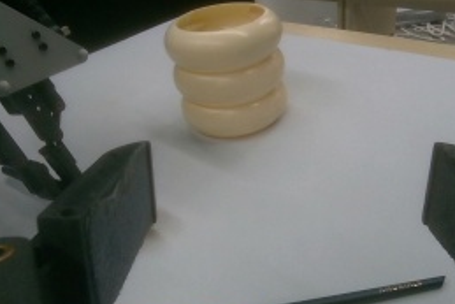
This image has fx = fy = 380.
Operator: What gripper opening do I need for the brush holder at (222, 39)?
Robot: 9.5 cm
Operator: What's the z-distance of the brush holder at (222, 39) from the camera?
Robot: 29.6 cm
